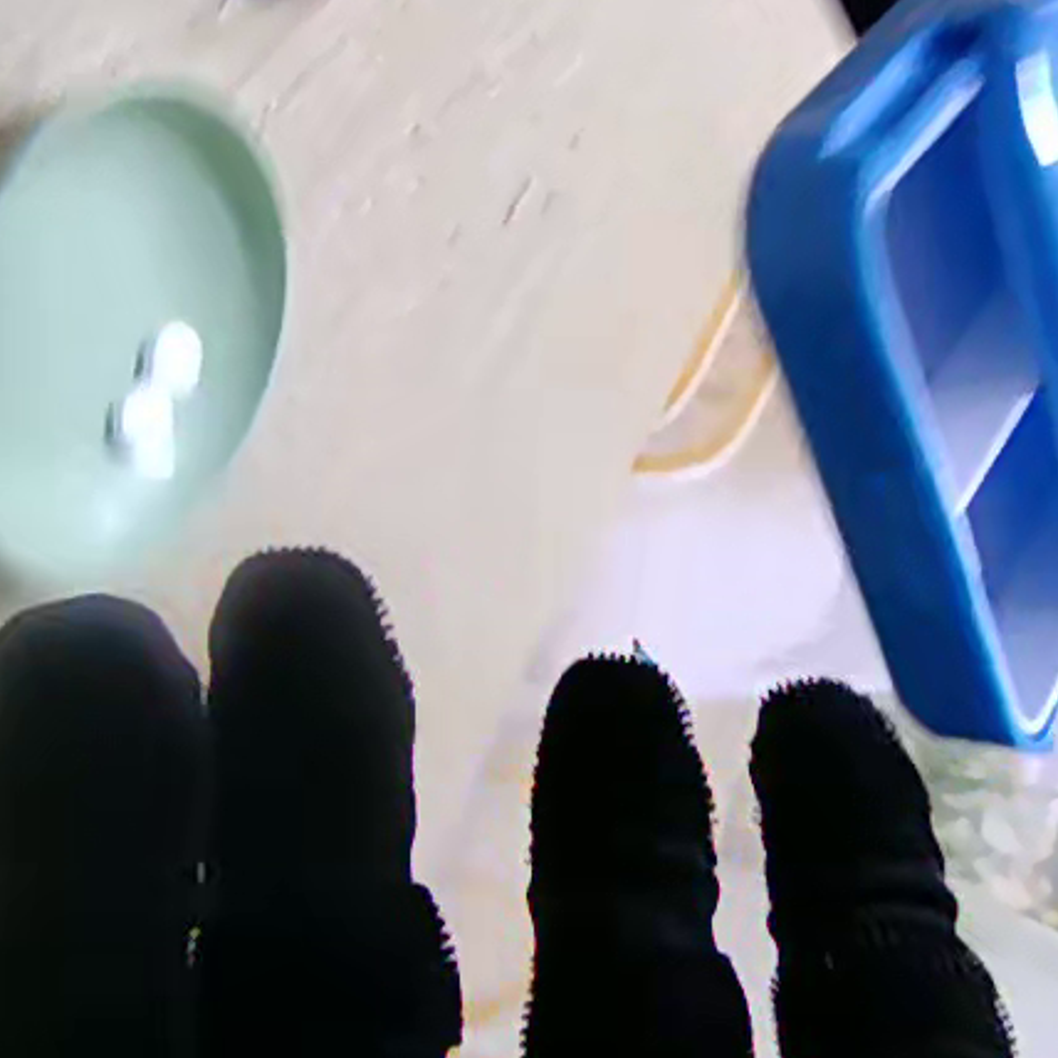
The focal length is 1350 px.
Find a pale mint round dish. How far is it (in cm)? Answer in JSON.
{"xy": [112, 273], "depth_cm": 26.8}
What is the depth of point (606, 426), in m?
0.600
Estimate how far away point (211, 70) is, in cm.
28.2
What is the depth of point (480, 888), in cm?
60.7
